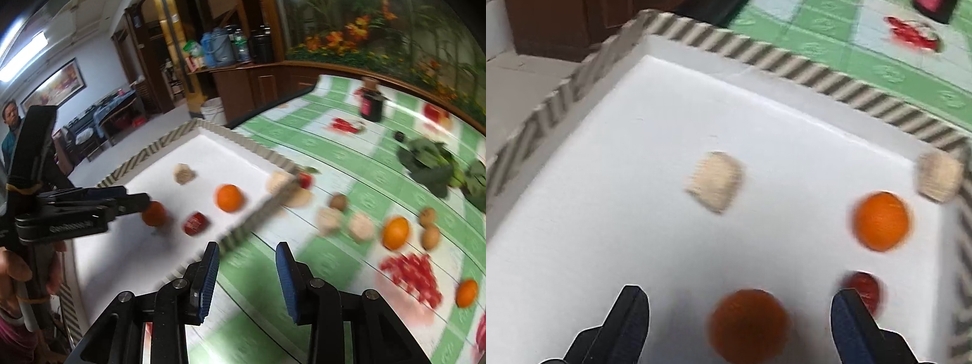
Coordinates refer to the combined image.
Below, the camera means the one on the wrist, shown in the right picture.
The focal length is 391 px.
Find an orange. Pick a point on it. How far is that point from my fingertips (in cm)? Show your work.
Where the fingertips would meet: pixel (738, 306), depth ≈ 13.1 cm
Orange: pixel (748, 327), depth ≈ 14.4 cm
Ahead = object depth - fingertip depth = 14.4 - 13.1 = 1.3 cm
Right of the fingertips ≈ 0.4 cm
Down from the fingertips ≈ 1.2 cm
Straight-line distance = √(ahead² + right² + down²) = √(1.3² + 0.4² + 1.2²) = 1.8 cm
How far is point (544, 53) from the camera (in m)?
1.403
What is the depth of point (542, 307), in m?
0.150
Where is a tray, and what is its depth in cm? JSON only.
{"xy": [795, 69], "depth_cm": 22.2}
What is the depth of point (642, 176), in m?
0.196
